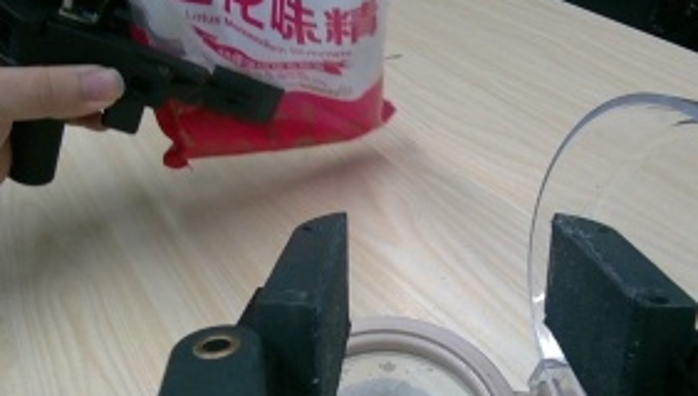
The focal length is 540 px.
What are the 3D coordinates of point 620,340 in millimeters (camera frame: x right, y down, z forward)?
(38, 20, 71)

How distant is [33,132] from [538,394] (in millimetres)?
278

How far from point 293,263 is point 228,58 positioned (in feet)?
0.702

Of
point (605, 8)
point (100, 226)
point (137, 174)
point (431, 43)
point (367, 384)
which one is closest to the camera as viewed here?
point (367, 384)

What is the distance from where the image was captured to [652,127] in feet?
0.362

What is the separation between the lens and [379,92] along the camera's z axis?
334 mm

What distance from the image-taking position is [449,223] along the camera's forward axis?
0.327 metres

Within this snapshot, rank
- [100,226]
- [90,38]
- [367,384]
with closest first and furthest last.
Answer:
[367,384]
[90,38]
[100,226]

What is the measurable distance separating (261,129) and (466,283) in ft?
0.468

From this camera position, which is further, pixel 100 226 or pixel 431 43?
pixel 431 43

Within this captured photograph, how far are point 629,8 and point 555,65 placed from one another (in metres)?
1.240

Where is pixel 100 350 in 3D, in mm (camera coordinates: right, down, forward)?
(-125, 77, 282)

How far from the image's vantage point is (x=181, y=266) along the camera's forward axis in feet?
1.051

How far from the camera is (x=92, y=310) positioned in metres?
0.301

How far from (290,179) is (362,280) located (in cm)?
10.5

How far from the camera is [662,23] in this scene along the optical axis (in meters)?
1.573

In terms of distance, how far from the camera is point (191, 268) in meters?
0.319

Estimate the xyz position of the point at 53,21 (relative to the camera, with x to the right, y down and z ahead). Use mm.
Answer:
(-125, -75, 246)

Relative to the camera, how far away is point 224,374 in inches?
2.48

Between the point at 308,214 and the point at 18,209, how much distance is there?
19.1cm

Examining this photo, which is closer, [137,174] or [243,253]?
[243,253]

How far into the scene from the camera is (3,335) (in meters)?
0.295

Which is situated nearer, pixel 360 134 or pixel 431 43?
pixel 360 134
